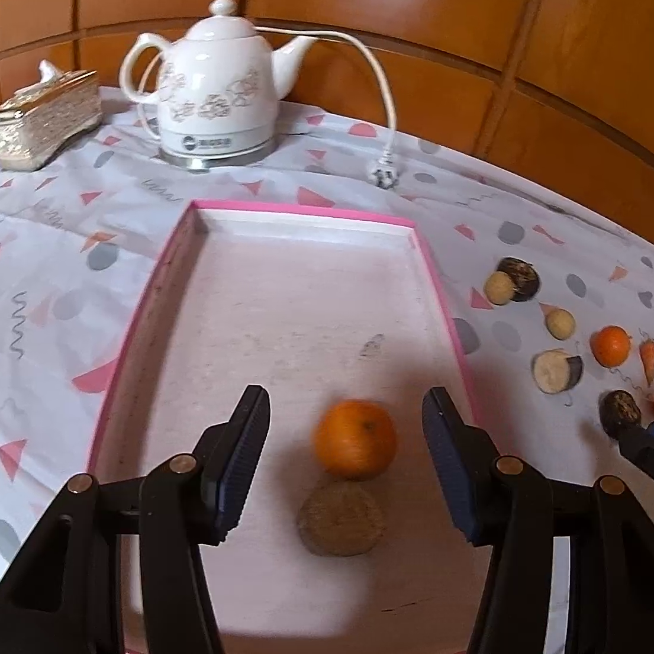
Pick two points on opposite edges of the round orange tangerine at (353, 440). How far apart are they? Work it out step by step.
Real size ~ 3.9 cm
Endpoints: (312, 440), (398, 440)
Apparent size = 398 - 312 = 86 px
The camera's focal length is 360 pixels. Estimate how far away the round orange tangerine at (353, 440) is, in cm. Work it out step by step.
Distance from the camera = focal length * real size / apparent size = 360 * 3.9 / 86 = 16.3 cm
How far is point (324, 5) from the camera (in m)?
0.365
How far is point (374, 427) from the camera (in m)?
0.155
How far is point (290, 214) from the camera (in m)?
0.282
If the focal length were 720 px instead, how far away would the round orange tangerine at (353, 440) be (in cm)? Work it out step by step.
Distance from the camera = focal length * real size / apparent size = 720 * 3.9 / 86 = 32.7 cm
